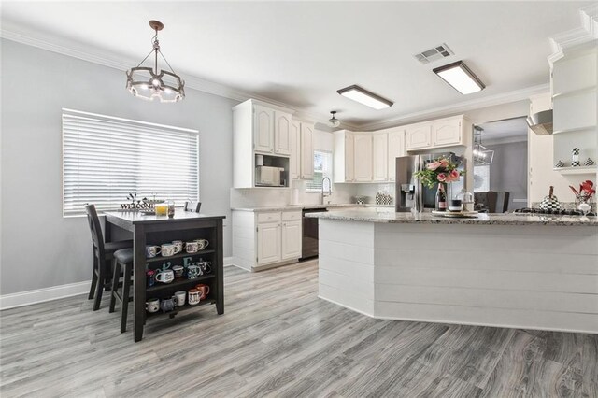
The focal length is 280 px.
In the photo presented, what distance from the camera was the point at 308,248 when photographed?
486 centimetres

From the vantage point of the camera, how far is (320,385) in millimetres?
1651

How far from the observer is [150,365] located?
183cm

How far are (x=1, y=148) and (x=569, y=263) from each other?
5085 millimetres

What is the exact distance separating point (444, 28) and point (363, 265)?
240 cm

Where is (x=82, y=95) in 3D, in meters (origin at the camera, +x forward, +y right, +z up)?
(3.15, -2.39, 1.14)

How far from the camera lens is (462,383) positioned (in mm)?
1659

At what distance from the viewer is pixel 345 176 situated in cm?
590

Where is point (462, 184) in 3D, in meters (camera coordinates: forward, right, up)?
(4.83, 2.78, 0.25)

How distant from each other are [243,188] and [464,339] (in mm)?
3337

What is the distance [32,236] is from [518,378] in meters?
4.23

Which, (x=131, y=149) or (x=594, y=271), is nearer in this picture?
(x=594, y=271)

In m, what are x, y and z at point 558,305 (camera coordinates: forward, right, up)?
(2.28, 2.08, -0.86)

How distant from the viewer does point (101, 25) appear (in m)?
2.71

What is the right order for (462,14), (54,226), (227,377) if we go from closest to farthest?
(227,377) → (462,14) → (54,226)

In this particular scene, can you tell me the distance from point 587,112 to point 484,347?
8.73 ft

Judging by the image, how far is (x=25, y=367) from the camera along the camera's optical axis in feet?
5.98

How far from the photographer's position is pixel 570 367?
1.79 m

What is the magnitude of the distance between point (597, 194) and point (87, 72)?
536 cm

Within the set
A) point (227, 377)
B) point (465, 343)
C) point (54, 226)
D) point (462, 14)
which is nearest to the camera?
point (227, 377)

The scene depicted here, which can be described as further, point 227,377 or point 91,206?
point 91,206

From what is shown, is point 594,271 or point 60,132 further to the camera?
point 60,132

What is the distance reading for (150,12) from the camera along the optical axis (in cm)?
252
